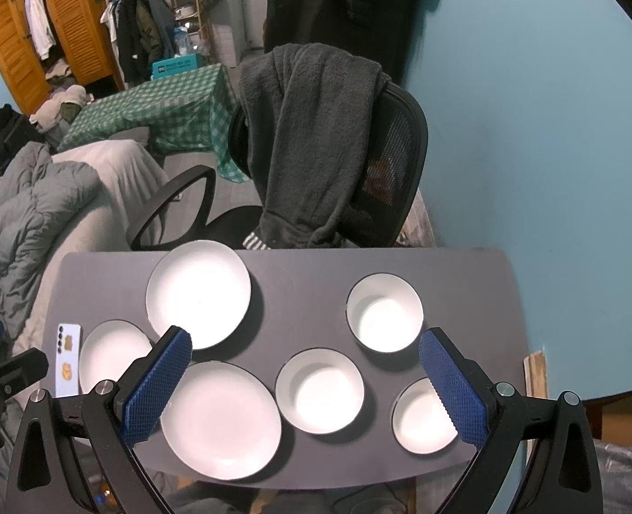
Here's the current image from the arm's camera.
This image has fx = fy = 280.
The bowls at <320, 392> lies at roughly 33.6 centimeters from the camera.
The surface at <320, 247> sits 62.7 centimeters from the camera.
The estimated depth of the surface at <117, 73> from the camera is 132.5 centimeters.
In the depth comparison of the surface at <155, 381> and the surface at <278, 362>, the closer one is the surface at <155, 381>.
